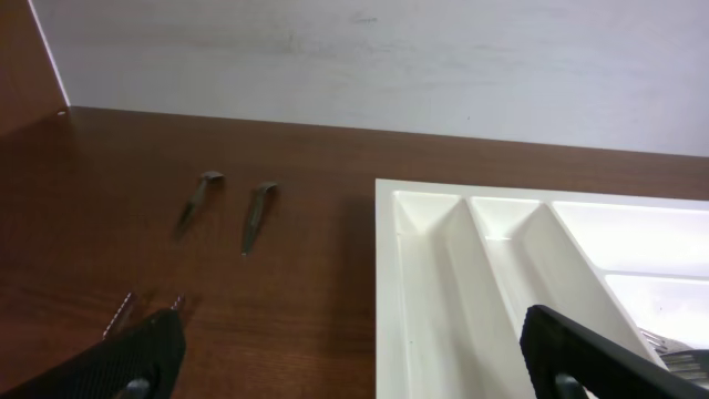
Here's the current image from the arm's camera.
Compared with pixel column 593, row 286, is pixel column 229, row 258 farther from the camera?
yes
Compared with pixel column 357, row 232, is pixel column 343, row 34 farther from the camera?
yes
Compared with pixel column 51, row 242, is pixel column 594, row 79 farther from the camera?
yes
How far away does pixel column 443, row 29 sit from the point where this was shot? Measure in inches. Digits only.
20.7
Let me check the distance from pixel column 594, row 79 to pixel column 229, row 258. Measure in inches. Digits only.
22.8
